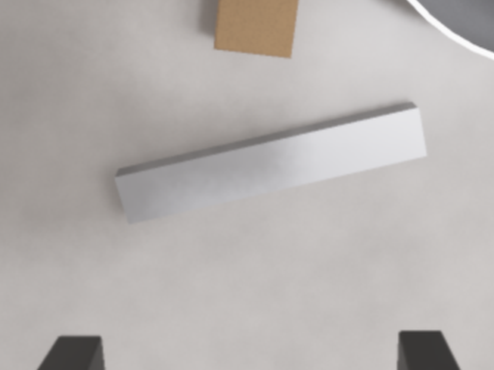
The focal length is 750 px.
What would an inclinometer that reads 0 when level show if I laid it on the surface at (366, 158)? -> 0 degrees
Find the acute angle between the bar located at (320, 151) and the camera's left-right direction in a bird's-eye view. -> 13 degrees
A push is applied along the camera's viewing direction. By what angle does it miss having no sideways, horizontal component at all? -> 20 degrees
